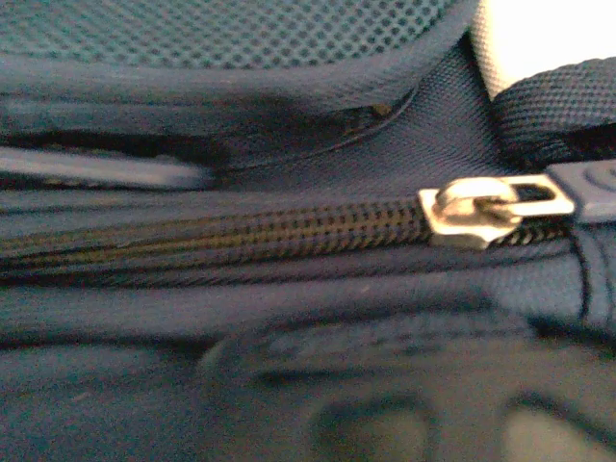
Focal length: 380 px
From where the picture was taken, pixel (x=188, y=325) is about 8.9 cm away.
